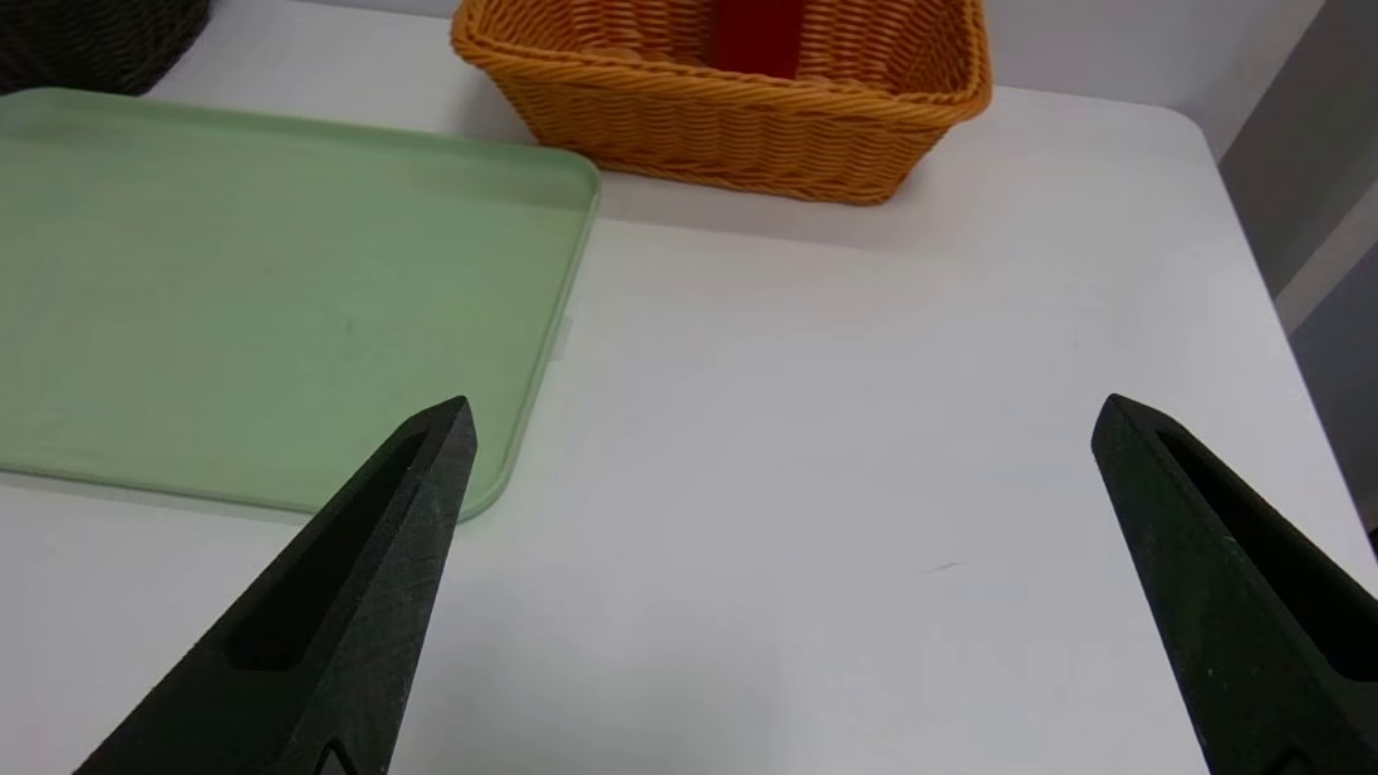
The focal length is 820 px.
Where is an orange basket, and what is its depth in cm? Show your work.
Location: (819, 136)
Edges: (510, 102), (987, 102)
Size in pixels = 987 - 510 = 477 px
Real size ≈ 26.0 cm
Distance from the camera = focal length * real size / size in pixels = 820 * 26.0 / 477 = 44.7 cm
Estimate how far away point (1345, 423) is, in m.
0.74
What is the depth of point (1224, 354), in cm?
44.4
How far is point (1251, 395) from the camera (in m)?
0.43
